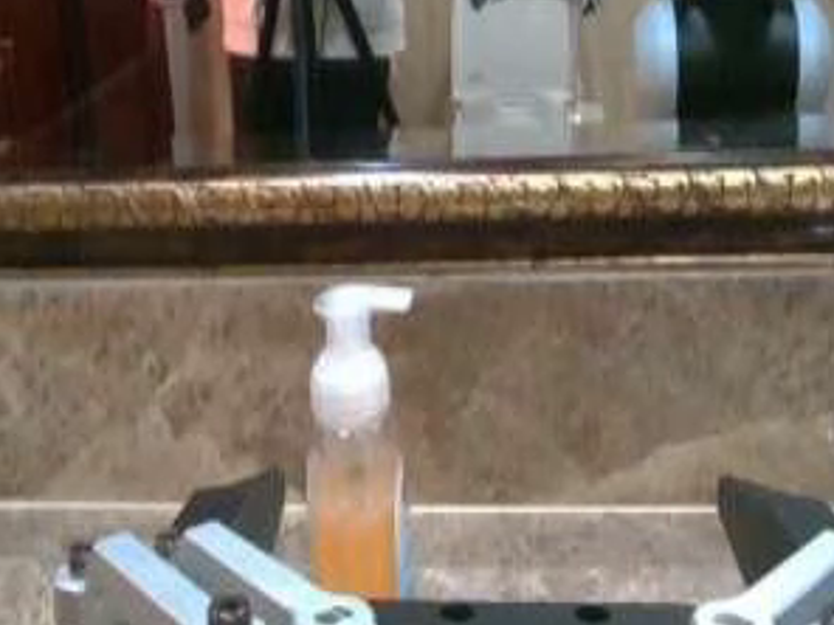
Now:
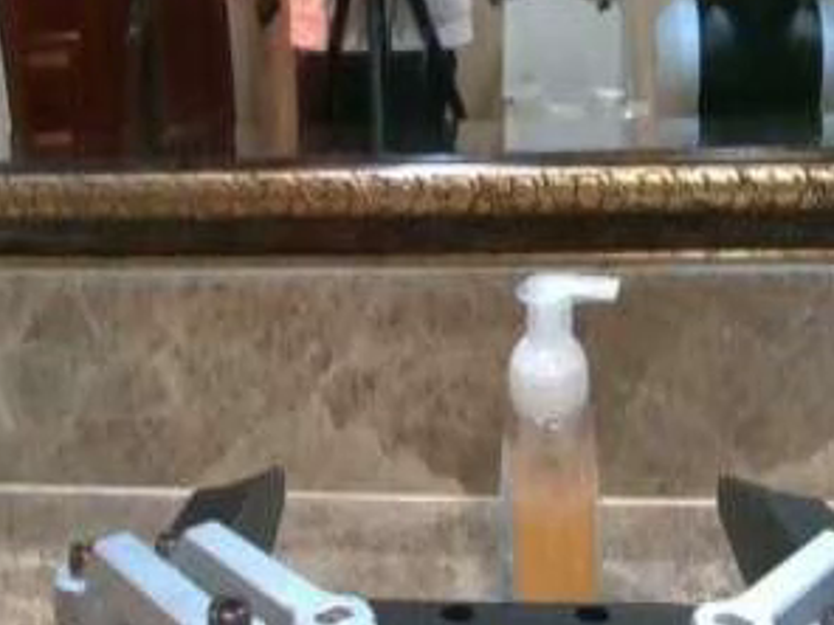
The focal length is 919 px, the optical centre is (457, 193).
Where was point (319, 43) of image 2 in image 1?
[251, 49]
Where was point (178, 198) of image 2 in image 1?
[0, 212]
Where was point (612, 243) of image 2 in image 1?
[433, 253]
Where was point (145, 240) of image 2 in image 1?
out of view
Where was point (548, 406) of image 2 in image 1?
[343, 418]
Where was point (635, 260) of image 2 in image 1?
[461, 269]
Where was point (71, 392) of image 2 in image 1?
out of view
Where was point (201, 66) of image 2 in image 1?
[137, 71]
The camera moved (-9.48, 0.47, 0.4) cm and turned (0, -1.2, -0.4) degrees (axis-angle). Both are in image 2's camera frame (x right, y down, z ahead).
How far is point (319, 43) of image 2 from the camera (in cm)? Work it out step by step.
Same point in image 1: (251, 49)
Lens distortion: small, but non-square pixels can throw off triangulation
Depth by eye ≈ 142.8 cm
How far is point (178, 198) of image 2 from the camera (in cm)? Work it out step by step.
Same point in image 1: (0, 212)
Lens distortion: small
Corrected for the turn = (0, 212) rotated by (0, 1.2, 0.4) degrees = (24, 209)
Shift in x = 24 - 178 = -154 px
Pixels from centre = 24 - 457 = -433 px
Depth = (focal length · move right - pixels from centre · move ahead) / shift = (919 · (-9.48) - (-433) · 0.4) / (-154) = (-8712.12 - (-173.2)) / (-154) = -8538.92 / (-154) = 55.4 cm
